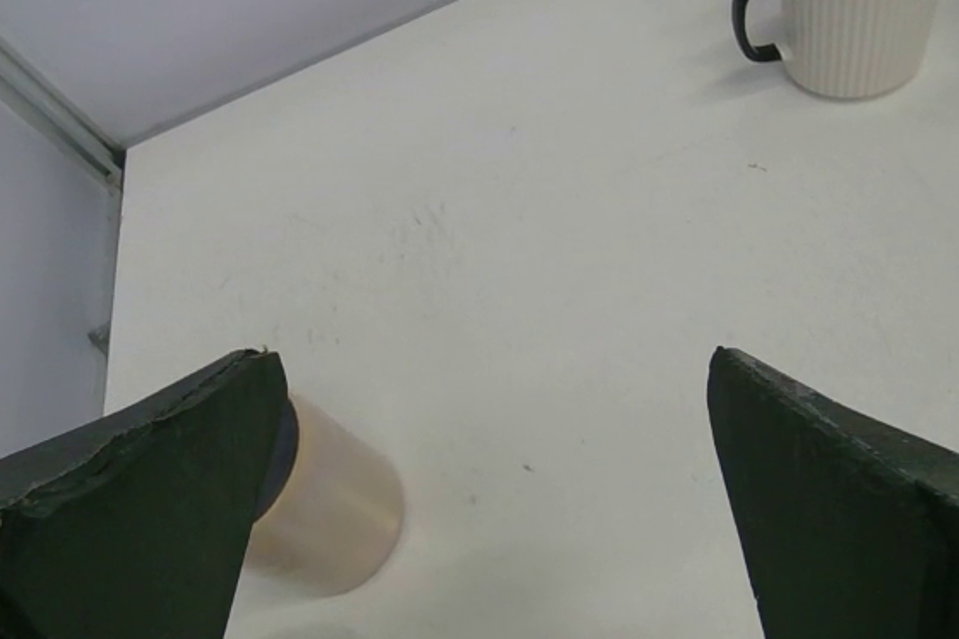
Could you work out how far sideways the hand must move to line up with the beige cup?
A: left: 7.9 centimetres
B: right: 7.9 centimetres
A
if the hand moves 15 centimetres straight ahead, does it still fall short of the beige cup
A: Yes
B: No
B
